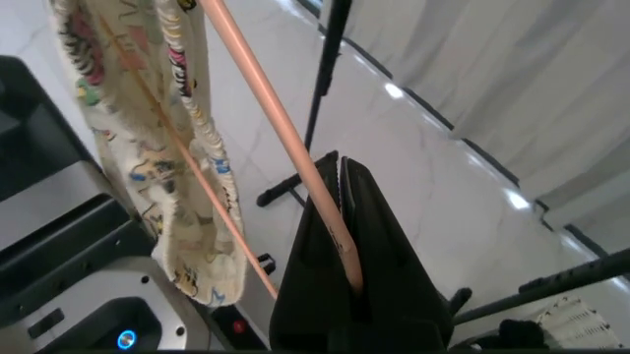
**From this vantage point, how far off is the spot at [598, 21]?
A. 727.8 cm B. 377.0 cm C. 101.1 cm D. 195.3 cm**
C. 101.1 cm

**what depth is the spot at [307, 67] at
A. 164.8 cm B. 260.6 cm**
A. 164.8 cm

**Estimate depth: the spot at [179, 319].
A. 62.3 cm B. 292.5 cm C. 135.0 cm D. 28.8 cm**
D. 28.8 cm

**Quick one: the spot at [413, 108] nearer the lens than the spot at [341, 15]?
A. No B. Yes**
A. No

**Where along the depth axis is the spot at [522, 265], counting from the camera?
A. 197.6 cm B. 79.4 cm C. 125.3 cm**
C. 125.3 cm

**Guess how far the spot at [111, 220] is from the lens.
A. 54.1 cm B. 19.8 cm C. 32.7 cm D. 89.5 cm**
C. 32.7 cm

